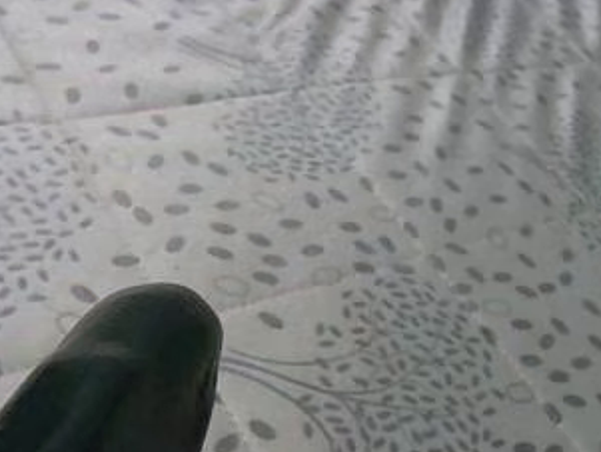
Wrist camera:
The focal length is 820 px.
Of the spot at (388, 299) and the spot at (402, 19), the shallower in depth is the spot at (388, 299).
Of the spot at (540, 311) and the spot at (148, 323), the one with the larger depth is the spot at (540, 311).
The spot at (240, 321) and the spot at (476, 7) differ in depth, and the closer of them is the spot at (240, 321).
Along the camera's viewing axis, the spot at (528, 175) is 375 mm out.
A string stretched from the spot at (388, 299) to the spot at (476, 7) would measure 250 mm.
